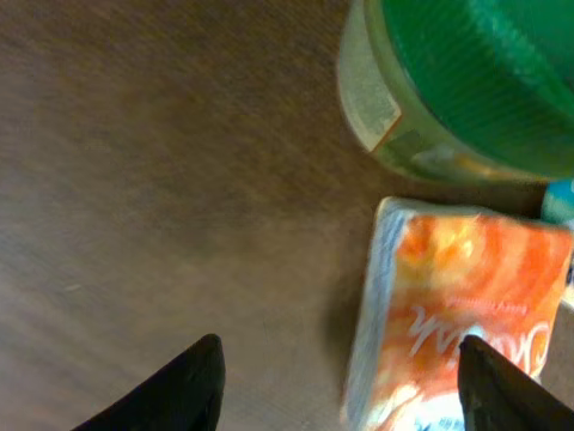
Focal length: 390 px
In tool coordinates, the vertical delta from the gripper's pointing axis to the green-lidded jar at (x=481, y=97) is 6.4cm up.
The lateral offset of the green-lidded jar at (x=481, y=97) from the gripper fingertips is 1.9cm right.
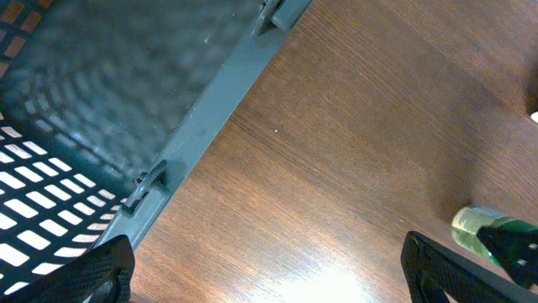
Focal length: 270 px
The lateral offset of the green-lidded jar at (x=475, y=217) from the gripper fingertips is 30.3cm right.
